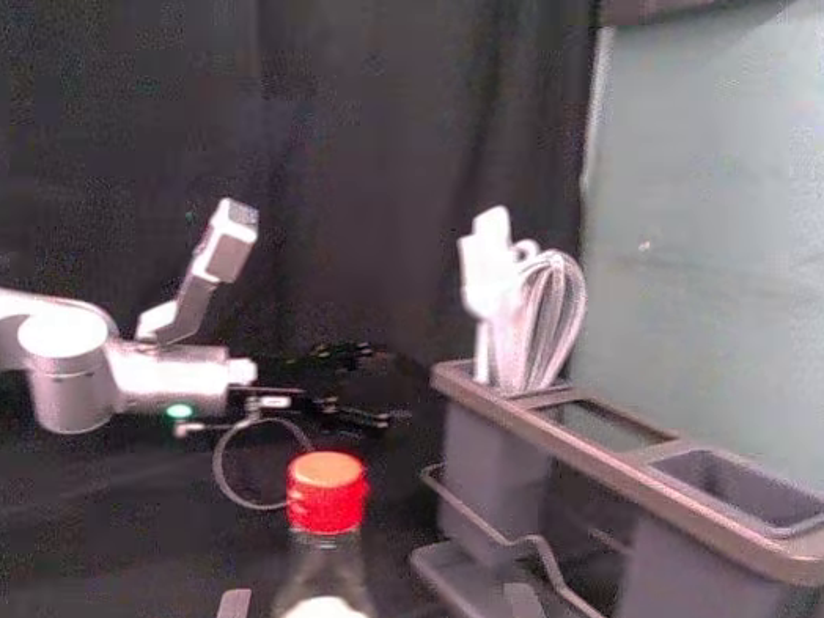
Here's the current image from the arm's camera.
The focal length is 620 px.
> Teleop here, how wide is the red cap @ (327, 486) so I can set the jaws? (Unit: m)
That'd be about 0.031 m.
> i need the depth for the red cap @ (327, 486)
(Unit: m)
Roughly 0.237 m.
